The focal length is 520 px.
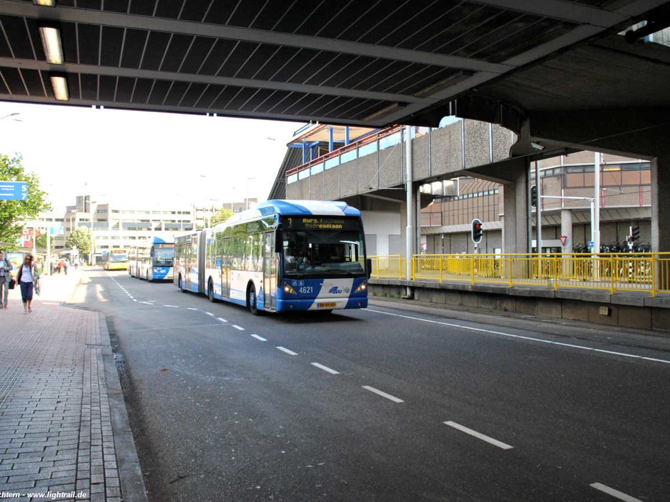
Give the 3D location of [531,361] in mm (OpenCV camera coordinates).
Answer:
(3170, 1783, 8464)

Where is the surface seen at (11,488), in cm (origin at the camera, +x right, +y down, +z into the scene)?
(-222, 163, 357)

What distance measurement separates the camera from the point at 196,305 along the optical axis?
19290 mm

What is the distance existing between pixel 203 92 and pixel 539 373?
793 centimetres

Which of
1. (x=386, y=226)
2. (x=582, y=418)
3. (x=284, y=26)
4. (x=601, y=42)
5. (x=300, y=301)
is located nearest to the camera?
(x=582, y=418)

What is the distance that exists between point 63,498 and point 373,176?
26537 millimetres

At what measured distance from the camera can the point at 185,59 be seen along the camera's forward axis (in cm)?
876

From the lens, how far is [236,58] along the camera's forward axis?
8.84 meters

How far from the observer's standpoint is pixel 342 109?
38.8 ft

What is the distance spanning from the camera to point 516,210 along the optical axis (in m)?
22.0

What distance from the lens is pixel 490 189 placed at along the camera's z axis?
192ft

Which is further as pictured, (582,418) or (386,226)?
(386,226)

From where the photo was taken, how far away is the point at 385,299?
883 inches

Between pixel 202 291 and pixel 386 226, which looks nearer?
pixel 202 291

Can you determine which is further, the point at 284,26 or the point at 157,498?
the point at 284,26

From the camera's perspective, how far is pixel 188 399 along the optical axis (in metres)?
6.41

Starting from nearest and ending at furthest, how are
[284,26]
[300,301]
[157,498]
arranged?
[157,498] → [284,26] → [300,301]

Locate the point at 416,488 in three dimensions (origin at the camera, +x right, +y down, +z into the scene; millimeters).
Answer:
(605, 1755, 3868)

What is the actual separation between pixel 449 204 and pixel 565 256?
50.8 metres

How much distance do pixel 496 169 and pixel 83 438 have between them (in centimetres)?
1949

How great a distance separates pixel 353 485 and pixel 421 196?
1065 inches

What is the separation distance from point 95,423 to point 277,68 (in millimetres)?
6667

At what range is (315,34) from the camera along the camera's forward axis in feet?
26.2
